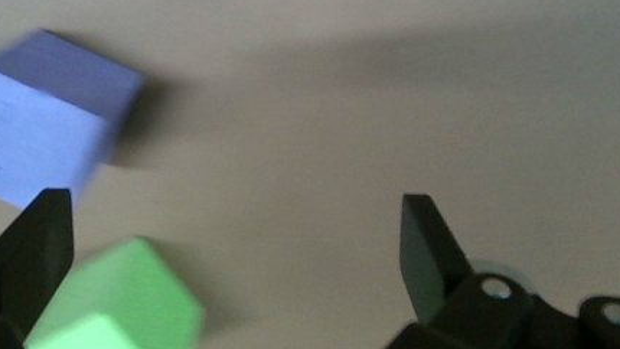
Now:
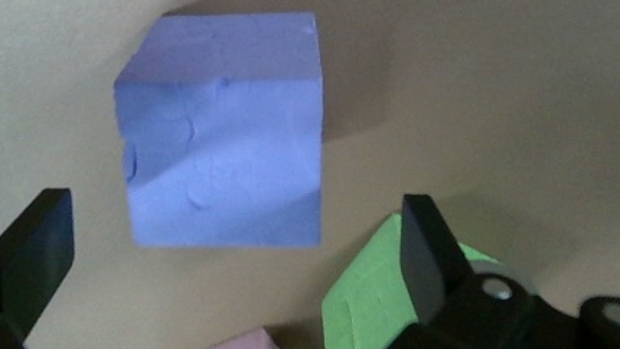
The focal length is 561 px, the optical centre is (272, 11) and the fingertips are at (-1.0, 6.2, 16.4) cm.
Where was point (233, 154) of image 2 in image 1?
[34, 141]
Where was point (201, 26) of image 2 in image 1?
[62, 49]
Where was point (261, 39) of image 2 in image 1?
[92, 76]
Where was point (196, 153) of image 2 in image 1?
[8, 129]
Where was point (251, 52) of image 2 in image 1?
[77, 81]
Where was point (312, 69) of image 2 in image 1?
[107, 111]
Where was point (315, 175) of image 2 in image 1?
[75, 178]
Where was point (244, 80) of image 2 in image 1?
[59, 97]
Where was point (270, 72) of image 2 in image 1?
[79, 100]
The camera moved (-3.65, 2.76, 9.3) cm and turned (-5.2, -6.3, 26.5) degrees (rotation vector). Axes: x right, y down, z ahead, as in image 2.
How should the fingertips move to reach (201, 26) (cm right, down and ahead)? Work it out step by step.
Same point in image 1: (62, 49)
Lens distortion: small
Without the rotation = (62, 49) rotated by (5.2, 6.3, -26.5) degrees = (155, 72)
Shift in x = 155 − 201 = -46 px
Pixels from centre = 155 − 272 = -117 px
Depth = (focal length × move right − pixels from centre × move ahead) / shift = (561 × (-3.65) − (-117) × 9.3) / (-46) = (-2047.65 − (-1088.1)) / (-46) = -959.55 / (-46) = 20.9 cm
Right of the camera = (x − centre x) × depth / focal length = (201 − 272) × 20.9 / 561 = -2.6 cm
Down from the camera = (y − centre y) × depth / focal length = (26 − 11) × 20.9 / 561 = 0.6 cm
From the fingertips = (right, down, depth) − fingertips = (-2.6, 0.6, 20.9) − (-1.0, 6.2, 16.4) = (-1.6, -5.6, 4.5) cm
If I closed now, would that point be between the fingertips? no
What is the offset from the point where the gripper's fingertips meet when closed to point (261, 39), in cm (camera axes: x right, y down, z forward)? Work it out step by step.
Same point in image 1: (92, 76)
Lens distortion: small
Without the rotation = (92, 76) rotated by (5.2, 6.3, -26.5) degrees = (192, 82)
Shift in x = 192 − 261 = -69 px
Pixels from centre = 192 − 272 = -80 px
Depth = (focal length × move right − pixels from centre × move ahead) / shift = (561 × (-3.65) − (-80) × 9.3) / (-69) = (-2047.65 − (-744)) / (-69) = -1303.65 / (-69) = 18.9 cm
Right of the camera = (x − centre x) × depth / focal length = (261 − 272) × 18.9 / 561 = -0.4 cm
Down from the camera = (y − centre y) × depth / focal length = (39 − 11) × 18.9 / 561 = 0.9 cm
From the fingertips = (right, down, depth) − fingertips = (-0.4, 0.9, 18.9) − (-1.0, 6.2, 16.4) = (0.6, -5.3, 2.5) cm
If I closed now, would that point be between the fingertips? no
